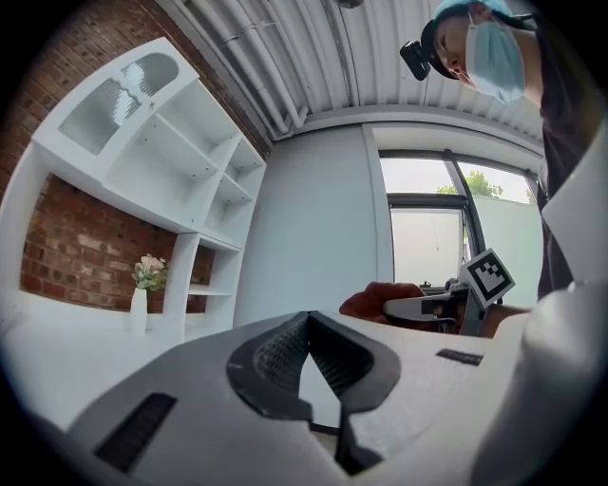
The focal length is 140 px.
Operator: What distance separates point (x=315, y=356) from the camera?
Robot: 9.3 centimeters
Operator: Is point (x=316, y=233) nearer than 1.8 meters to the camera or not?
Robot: yep
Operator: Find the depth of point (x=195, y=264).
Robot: 77.7 centimeters
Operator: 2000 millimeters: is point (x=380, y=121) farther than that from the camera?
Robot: nope
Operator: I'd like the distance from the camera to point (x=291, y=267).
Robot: 102.1 centimeters
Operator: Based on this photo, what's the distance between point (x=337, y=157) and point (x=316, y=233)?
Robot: 78.3 centimeters
